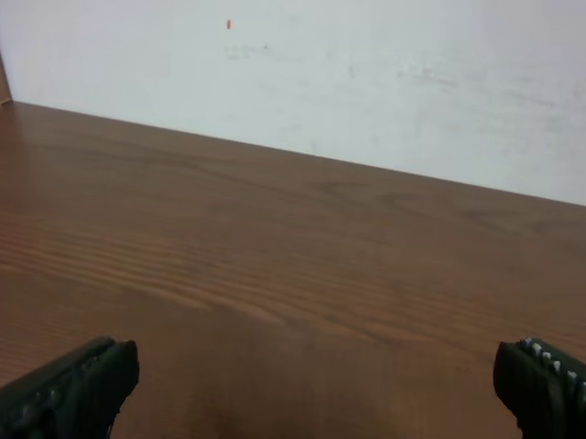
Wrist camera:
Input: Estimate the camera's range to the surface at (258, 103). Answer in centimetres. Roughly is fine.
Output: Approx. 59 cm
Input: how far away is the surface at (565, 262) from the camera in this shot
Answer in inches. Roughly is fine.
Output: Approx. 17 in
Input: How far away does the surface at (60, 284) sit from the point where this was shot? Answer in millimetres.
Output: Approx. 335 mm
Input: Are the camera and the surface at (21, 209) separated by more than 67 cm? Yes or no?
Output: No
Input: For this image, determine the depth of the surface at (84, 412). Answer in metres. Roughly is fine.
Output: Approx. 0.08 m
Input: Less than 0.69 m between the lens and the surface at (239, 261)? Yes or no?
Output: Yes
